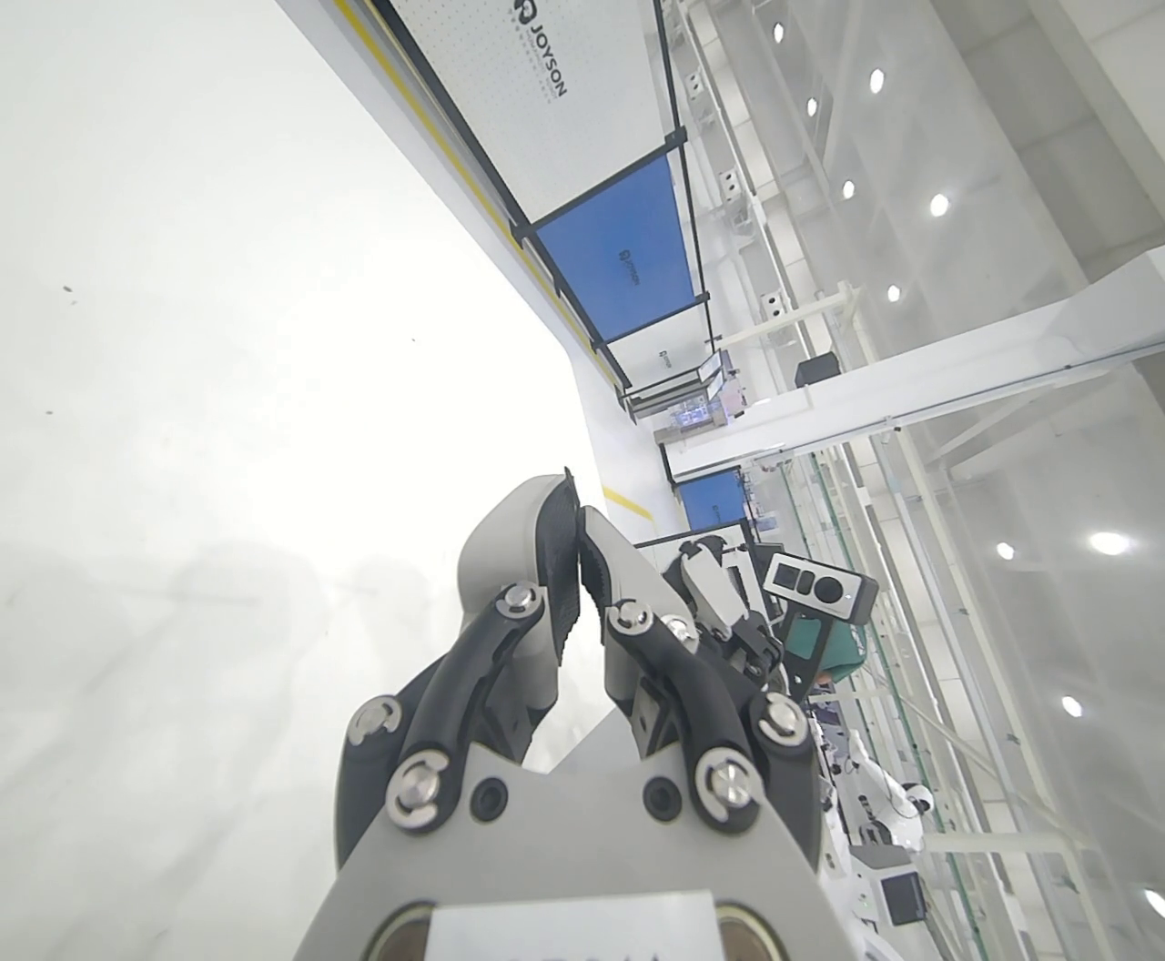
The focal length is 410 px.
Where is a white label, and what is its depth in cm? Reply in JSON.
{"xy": [649, 925], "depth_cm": 4.5}
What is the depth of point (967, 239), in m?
2.848
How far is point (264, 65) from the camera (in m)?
0.253
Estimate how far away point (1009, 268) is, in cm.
261.8
